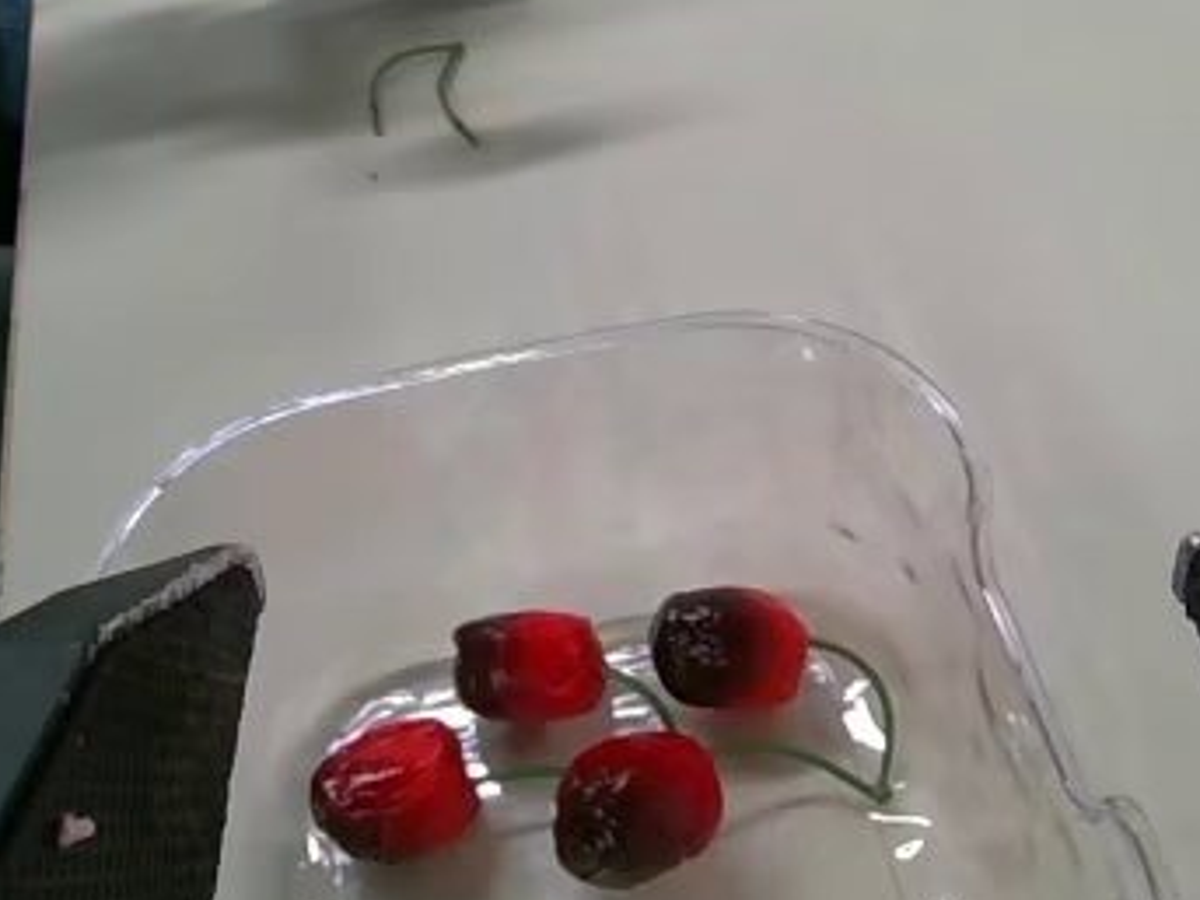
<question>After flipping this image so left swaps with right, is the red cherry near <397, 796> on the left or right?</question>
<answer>Right.</answer>
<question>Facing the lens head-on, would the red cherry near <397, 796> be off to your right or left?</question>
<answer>Right.</answer>
